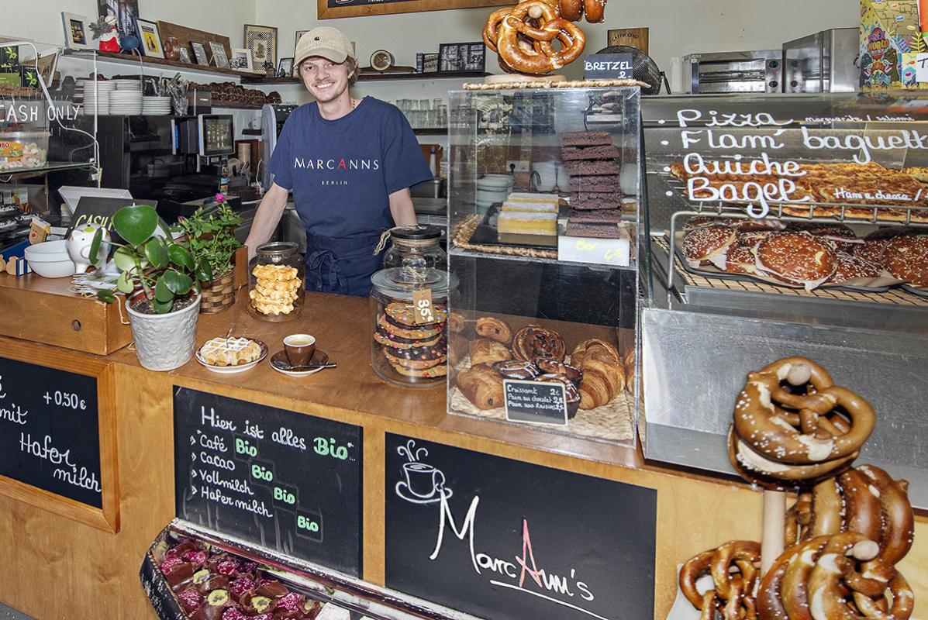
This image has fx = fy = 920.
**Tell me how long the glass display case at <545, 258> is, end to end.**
0.71 m, roughly.

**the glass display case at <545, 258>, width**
Approximately 0.39 m.

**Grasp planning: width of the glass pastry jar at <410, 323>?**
Somewhere near 0.17 m.

